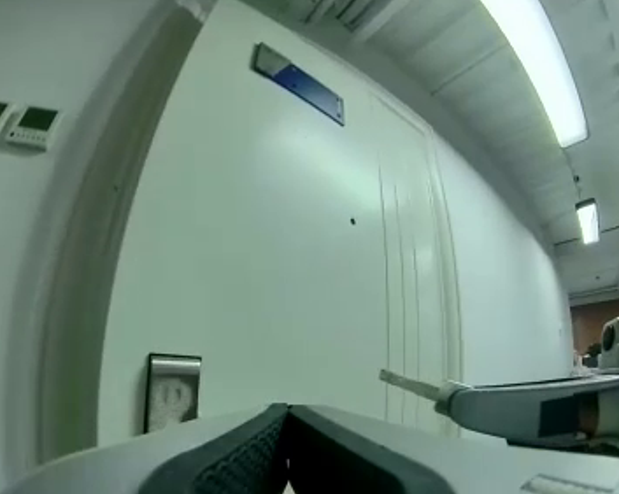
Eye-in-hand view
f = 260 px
### Depth-wise, the surface at (409, 237) or the surface at (78, 416): which comes first?
The surface at (78, 416).

### I'd like to know the distance between the surface at (202, 177) and the surface at (409, 237). A rough figure will do.
Roughly 0.57 m.

### which one closer to camera, the surface at (514, 293) or the surface at (165, 97)?
The surface at (165, 97).

### How far is it from the surface at (78, 416) over to the surface at (220, 214)? A rough figure will do.
Roughly 0.35 m.

### From this vantage point, how far off is the surface at (220, 214)? A rough figure will do.
Roughly 0.38 m.

